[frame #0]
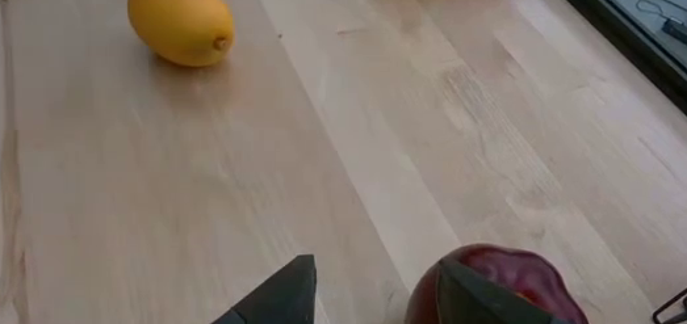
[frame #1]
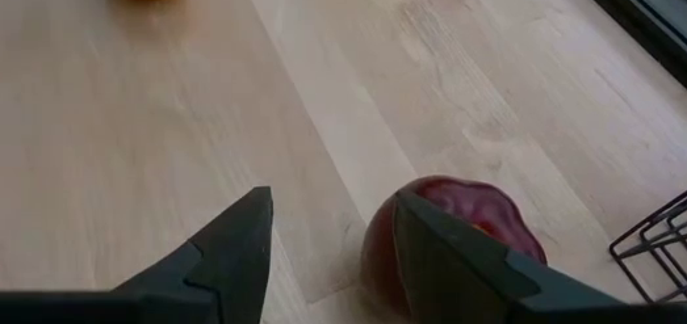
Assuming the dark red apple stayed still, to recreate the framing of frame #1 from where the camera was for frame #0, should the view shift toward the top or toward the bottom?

toward the bottom

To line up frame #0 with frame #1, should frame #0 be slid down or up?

up

